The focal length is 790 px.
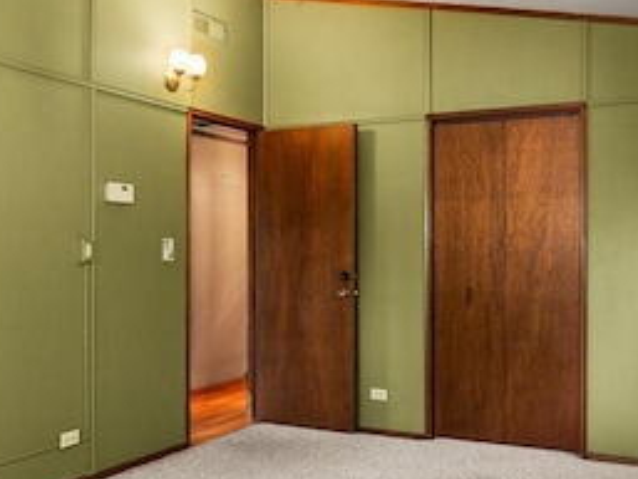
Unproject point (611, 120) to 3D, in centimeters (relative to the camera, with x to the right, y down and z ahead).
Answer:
(171, -69, 458)

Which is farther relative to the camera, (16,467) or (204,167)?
(204,167)

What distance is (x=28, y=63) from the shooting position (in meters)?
3.88

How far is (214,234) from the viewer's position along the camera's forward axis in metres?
7.21

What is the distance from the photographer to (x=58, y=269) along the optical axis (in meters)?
4.02

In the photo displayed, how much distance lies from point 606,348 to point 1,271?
328 cm

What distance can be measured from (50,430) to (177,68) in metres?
2.11

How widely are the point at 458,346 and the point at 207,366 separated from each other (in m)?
2.76

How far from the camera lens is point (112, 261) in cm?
435

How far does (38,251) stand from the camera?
3909 millimetres

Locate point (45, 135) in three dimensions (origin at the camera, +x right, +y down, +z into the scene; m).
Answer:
(-1.32, -0.50, 3.97)

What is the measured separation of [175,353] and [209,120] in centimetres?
153

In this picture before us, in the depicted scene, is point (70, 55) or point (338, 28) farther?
point (338, 28)

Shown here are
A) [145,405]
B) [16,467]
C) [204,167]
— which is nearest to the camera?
[16,467]

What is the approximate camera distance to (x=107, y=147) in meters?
4.33

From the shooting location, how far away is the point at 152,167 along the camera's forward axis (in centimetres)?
463

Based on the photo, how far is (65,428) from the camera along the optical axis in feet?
13.2

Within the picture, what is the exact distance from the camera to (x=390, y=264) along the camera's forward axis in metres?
5.21

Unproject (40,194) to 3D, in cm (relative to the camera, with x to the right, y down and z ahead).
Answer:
(-134, -21, 393)

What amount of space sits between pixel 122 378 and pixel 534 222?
2.57 meters

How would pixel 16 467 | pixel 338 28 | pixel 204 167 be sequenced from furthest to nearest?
1. pixel 204 167
2. pixel 338 28
3. pixel 16 467

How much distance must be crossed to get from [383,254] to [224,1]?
192 cm
